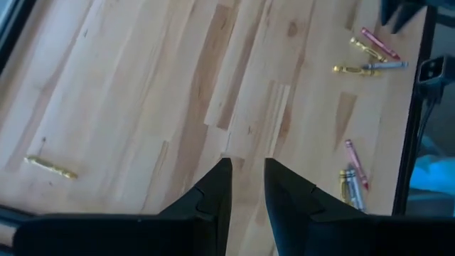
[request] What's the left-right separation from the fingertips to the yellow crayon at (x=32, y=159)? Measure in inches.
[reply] 13.2 inches left.
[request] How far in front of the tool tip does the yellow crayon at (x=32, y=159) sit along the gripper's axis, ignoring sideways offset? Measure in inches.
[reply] Roughly 9.4 inches.
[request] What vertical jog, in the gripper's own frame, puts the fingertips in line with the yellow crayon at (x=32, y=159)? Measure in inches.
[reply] 4.7 inches down.
